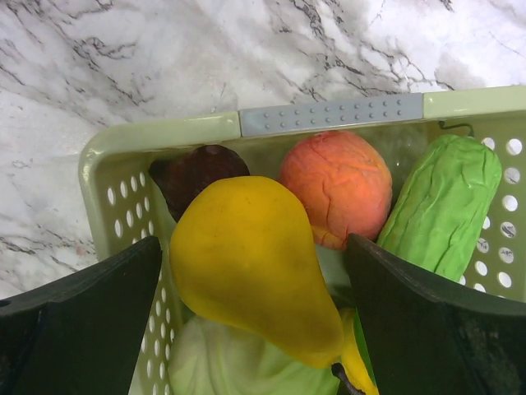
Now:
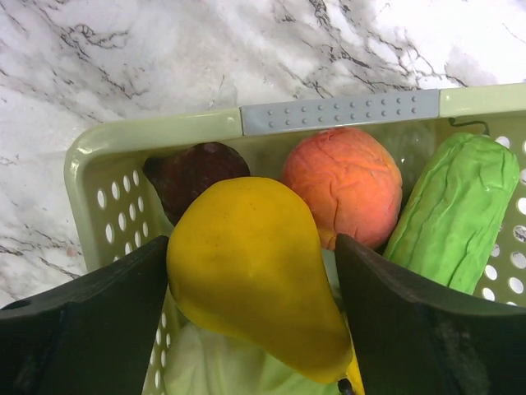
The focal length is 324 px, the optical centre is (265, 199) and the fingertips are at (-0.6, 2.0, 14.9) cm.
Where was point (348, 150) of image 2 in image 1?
[340, 151]
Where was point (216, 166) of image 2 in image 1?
[217, 167]
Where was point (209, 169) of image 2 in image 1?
[211, 169]
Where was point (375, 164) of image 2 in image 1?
[365, 165]
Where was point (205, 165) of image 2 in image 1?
[207, 166]
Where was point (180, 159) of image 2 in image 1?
[184, 161]
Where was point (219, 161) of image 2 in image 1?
[220, 162]
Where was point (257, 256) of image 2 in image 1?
[252, 247]
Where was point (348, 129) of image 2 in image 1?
[341, 132]
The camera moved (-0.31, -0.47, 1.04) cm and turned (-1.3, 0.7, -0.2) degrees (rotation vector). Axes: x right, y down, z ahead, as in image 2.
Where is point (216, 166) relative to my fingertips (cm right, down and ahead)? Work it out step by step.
In image 1: (217, 167)
Lens distortion: small
Corrected for the turn = (217, 167) rotated by (1.3, -0.7, 0.2) degrees = (213, 159)
Shift in y = 159 - 166 = -7 px, too small to triangulate
Estimated depth ≈ 15.9 cm
Right of the camera = (x - centre x) · depth / focal length = (216 - 265) · 15.9 / 324 = -2.4 cm
Down from the camera = (y - centre y) · depth / focal length = (166 - 199) · 15.9 / 324 = -1.6 cm
From the fingertips = (right, down, depth) - fingertips = (-2.4, -1.6, 15.9) - (-0.6, 2.0, 14.9) = (-1.8, -3.6, 1.0) cm
Is that point where the fingertips would close? no
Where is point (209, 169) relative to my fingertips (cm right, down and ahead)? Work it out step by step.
In image 1: (211, 169)
Lens distortion: small
Corrected for the turn = (211, 169) rotated by (1.3, -0.7, 0.2) degrees = (207, 161)
Shift in y = 161 - 169 = -8 px, too small to triangulate
Estimated depth ≈ 15.8 cm
Right of the camera = (x - centre x) · depth / focal length = (209 - 265) · 15.8 / 324 = -2.7 cm
Down from the camera = (y - centre y) · depth / focal length = (169 - 199) · 15.8 / 324 = -1.5 cm
From the fingertips = (right, down, depth) - fingertips = (-2.7, -1.5, 15.8) - (-0.6, 2.0, 14.9) = (-2.1, -3.5, 0.9) cm
Is that point where the fingertips would close? no
